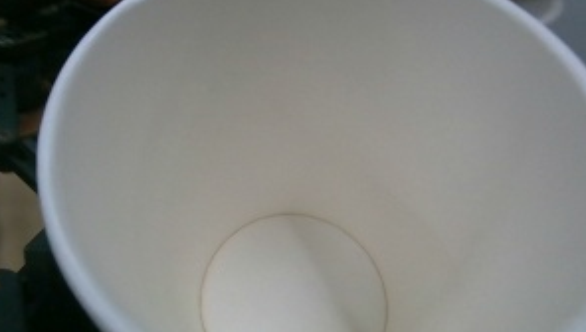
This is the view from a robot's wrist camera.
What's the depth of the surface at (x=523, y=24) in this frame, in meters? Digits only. 0.079
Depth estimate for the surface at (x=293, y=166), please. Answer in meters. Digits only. 0.126
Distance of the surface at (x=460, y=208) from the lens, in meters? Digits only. 0.096
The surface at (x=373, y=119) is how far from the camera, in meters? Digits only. 0.107
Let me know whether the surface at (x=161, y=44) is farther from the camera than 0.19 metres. No
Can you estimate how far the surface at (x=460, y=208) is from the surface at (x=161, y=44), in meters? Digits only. 0.071
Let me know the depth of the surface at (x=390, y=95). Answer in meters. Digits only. 0.101
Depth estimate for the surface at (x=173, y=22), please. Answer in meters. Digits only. 0.082
